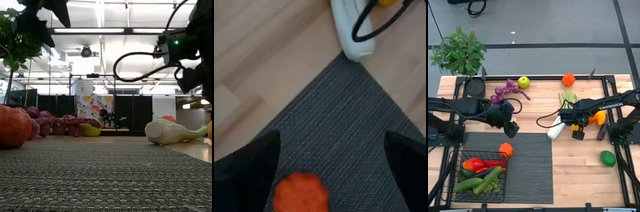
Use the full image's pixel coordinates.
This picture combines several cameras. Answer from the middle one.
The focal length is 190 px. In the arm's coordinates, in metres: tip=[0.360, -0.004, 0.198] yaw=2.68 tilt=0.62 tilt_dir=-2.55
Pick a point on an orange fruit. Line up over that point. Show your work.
Orange fruit: at (300, 191)
Going straight down, the gripper lands at: (281, 142)
Gap right in the picture: about 0.020 m
Gap up in the picture: about -0.065 m
Picture right, in the arm's axes = (cos(yaw), sin(yaw)) = (cos(2.68), sin(2.68)) = (-0.895, 0.445)
Picture up, in the arm's axes = (-sin(yaw), cos(yaw)) = (-0.445, -0.895)
Move = gap right * picture right + gap up * picture up = 0.020 * (-0.895, 0.445) + (-0.065) * (-0.445, -0.895) = (0.011, 0.067) m
Goal = tip + move = (0.360, -0.004) + (0.011, 0.067) = (0.371, 0.063) m
Length of the move = sqrt(0.011^2 + 0.067^2) = 0.068 m
Lined up before the move (within 0.02 m)? 0.068 >= 0.02, so no
